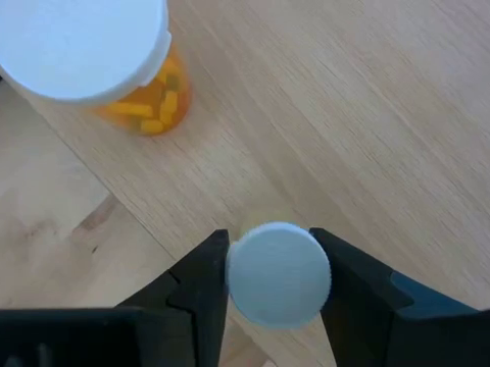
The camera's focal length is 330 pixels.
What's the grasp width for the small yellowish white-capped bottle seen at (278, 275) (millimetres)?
About 26 millimetres across.

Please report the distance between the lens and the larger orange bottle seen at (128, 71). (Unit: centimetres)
About 7.9 centimetres.

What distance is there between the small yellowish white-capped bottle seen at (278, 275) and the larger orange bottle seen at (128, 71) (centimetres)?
Looks like 6.2 centimetres.

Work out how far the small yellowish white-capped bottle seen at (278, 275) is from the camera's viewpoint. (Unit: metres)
About 0.082 metres.

